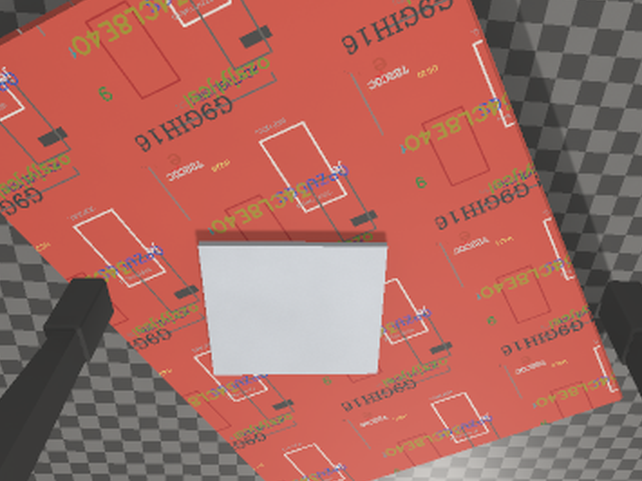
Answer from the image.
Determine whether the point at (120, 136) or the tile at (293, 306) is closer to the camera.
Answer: The point at (120, 136).
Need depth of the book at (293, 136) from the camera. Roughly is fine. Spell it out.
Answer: Eighteen centimetres.
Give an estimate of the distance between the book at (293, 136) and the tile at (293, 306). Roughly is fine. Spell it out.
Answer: Seven centimetres.
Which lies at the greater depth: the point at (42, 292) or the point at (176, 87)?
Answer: The point at (42, 292).
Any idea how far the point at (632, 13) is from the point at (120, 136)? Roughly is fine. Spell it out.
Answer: Sixteen centimetres.
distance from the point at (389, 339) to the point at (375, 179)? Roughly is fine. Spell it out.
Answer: Seven centimetres.
